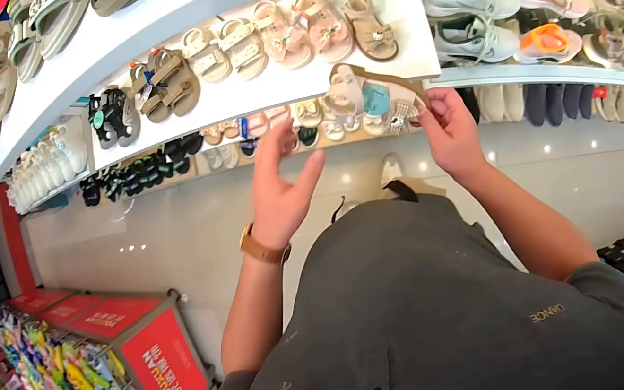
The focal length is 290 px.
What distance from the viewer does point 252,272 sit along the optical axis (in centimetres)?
35.5

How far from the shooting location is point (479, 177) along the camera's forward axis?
34.9 cm

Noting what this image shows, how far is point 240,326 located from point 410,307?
24.3cm

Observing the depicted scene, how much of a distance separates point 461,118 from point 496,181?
0.328 feet

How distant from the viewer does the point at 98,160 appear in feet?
2.367

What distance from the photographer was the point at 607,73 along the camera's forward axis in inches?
19.87

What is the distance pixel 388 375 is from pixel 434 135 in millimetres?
307

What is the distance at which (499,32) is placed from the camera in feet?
1.728

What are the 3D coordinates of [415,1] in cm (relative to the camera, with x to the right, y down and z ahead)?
(20.3, -41.4, 48.4)

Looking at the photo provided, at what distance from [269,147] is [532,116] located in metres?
1.137

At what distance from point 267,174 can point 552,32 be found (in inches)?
31.87

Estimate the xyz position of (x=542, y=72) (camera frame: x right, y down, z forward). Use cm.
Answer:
(66.0, -37.3, 59.4)

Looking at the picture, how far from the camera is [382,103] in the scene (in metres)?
0.398

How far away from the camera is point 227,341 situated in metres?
0.358

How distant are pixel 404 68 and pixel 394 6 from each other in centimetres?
14.9

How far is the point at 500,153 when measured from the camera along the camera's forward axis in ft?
3.902

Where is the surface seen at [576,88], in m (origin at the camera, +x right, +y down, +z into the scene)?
(1.149, -0.498, 0.815)

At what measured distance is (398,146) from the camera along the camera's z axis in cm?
145.3
